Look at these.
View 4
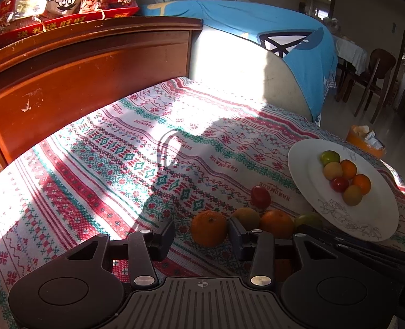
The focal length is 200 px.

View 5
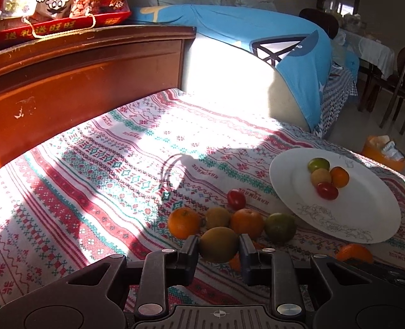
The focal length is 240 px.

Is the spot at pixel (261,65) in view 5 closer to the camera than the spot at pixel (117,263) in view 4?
no

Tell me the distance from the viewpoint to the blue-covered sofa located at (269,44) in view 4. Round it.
33 cm

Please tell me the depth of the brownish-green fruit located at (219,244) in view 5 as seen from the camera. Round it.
13 cm

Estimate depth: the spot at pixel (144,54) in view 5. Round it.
42 cm

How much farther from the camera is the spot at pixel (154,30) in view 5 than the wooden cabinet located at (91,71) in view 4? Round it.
14 cm

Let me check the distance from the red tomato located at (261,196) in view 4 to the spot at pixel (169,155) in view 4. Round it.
12 cm

